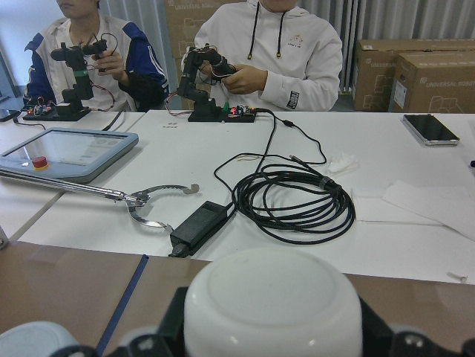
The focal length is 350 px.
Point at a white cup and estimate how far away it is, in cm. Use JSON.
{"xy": [266, 301], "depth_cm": 11.1}
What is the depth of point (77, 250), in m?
0.480
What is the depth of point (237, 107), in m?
1.025
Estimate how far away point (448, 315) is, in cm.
36.2
